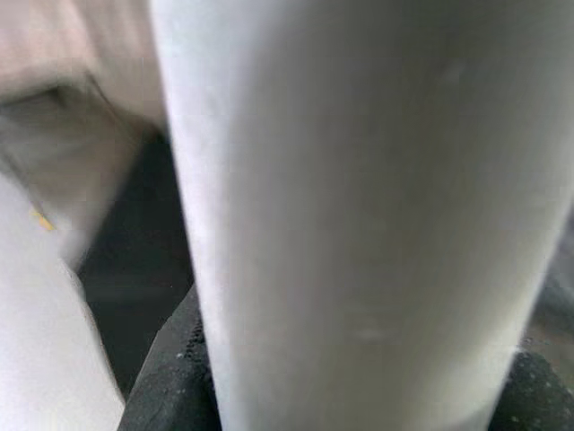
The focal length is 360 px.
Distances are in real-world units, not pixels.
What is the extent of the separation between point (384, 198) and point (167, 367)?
0.154 ft

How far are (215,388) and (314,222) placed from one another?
0.127 ft

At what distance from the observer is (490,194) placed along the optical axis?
0.05m

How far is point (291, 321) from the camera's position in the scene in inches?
2.18

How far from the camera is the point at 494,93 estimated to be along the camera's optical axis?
0.145 feet

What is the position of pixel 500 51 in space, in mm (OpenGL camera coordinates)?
(25, 19, -43)

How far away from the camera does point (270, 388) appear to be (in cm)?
6.1

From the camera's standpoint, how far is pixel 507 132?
46 millimetres

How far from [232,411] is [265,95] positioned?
54 mm

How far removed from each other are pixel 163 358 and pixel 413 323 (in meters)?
0.04

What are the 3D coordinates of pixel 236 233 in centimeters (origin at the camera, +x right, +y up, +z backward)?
(-0.8, -0.3, -5.4)

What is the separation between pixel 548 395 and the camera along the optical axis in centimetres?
6.3

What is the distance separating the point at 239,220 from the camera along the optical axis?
5.3cm

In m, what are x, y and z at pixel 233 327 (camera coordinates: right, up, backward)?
(-0.009, -0.019, -0.061)

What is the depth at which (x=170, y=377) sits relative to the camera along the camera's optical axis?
0.06m

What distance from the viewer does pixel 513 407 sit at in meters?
0.06
